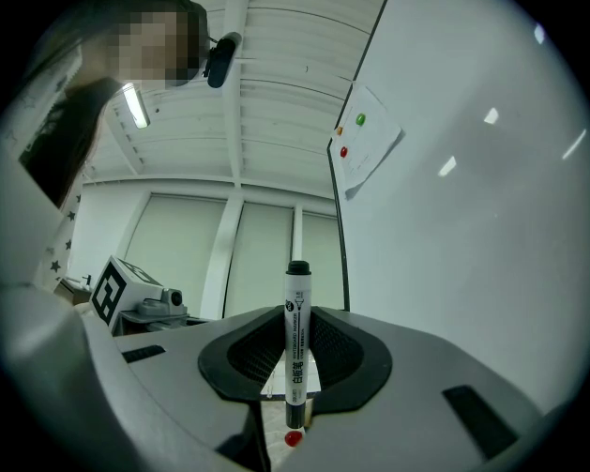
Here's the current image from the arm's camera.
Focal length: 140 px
From this vantage point, how far off is the black cap seen at x=298, y=268? (in m)
Answer: About 0.10 m.
what depth is the point at x=199, y=161 at
(in m)
Answer: About 1.62 m.
depth of the point at x=375, y=274
(in m)
Answer: About 0.20 m.
depth of the point at x=394, y=254
(in m)
Answer: About 0.17 m.
How far back from the lens is the point at x=330, y=246? (in m)
Answer: About 1.99 m.
If I'm looking through this camera, how far away is the point at x=292, y=176? (in m)
Answer: About 1.87 m.
the camera and the point at x=249, y=264 more than 0.75 m apart?
Answer: Yep.
